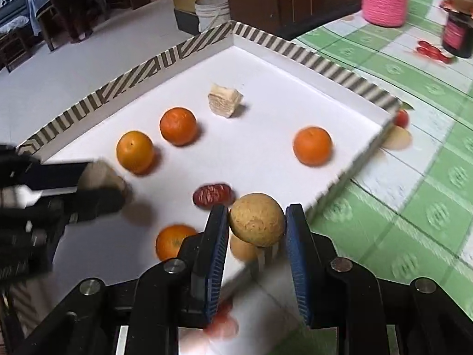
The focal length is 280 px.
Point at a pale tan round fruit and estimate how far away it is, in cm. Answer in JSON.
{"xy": [256, 215], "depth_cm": 11.3}
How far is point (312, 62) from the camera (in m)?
0.271
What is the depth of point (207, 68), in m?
0.321
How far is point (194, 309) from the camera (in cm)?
6.4
